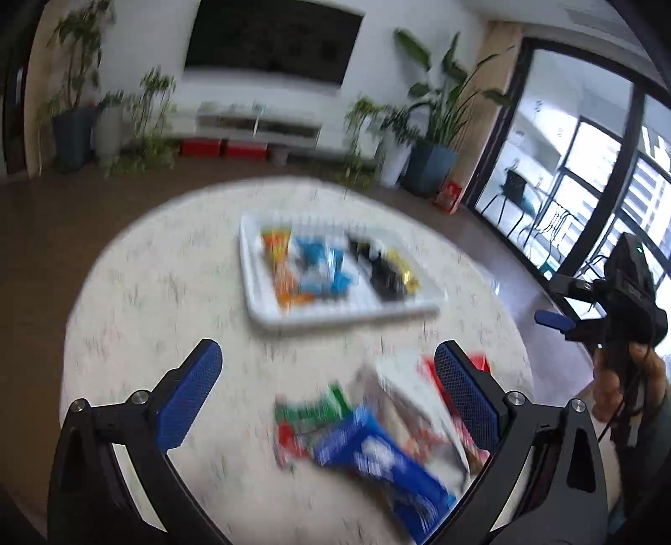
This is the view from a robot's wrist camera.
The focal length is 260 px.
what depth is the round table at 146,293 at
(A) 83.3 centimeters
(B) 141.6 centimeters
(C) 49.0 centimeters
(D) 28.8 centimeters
D

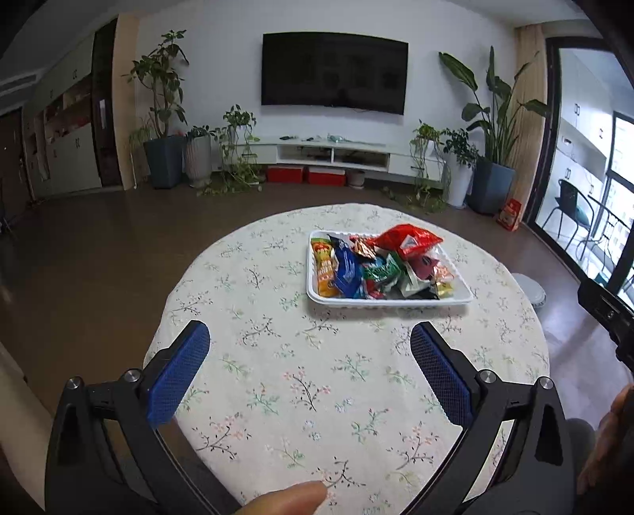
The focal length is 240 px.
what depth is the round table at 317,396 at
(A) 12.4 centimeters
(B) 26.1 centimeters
B

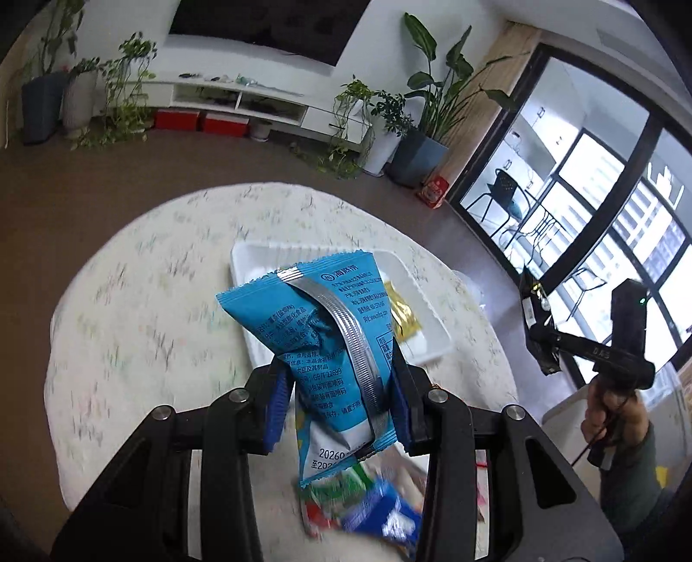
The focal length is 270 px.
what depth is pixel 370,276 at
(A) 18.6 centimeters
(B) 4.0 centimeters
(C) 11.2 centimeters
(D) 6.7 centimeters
C

